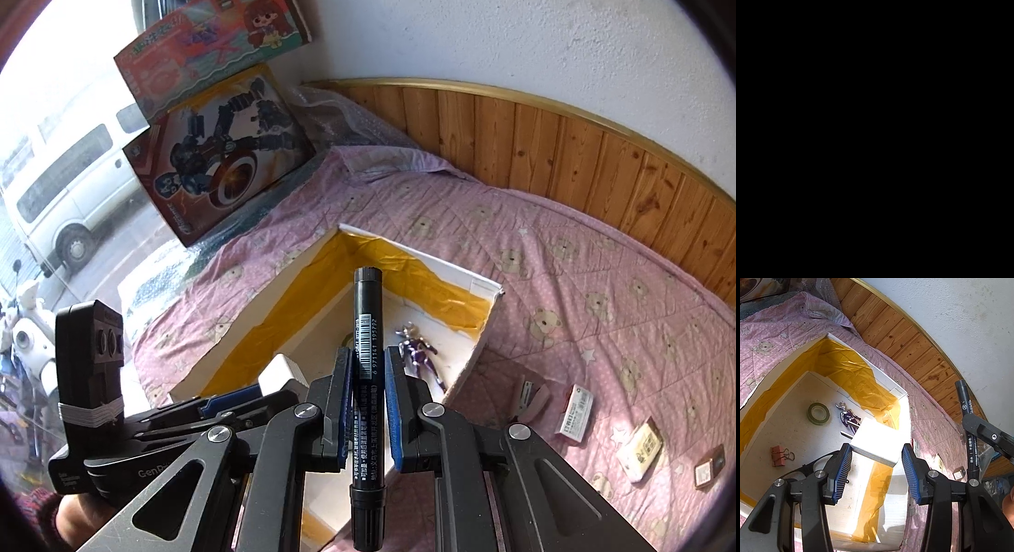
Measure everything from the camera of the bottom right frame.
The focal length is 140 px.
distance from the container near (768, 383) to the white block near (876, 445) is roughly 15.2 centimeters
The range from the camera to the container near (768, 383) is 13.8 centimeters.
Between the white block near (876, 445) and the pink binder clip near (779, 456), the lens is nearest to the white block.
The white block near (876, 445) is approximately 4.1 centimeters in width.
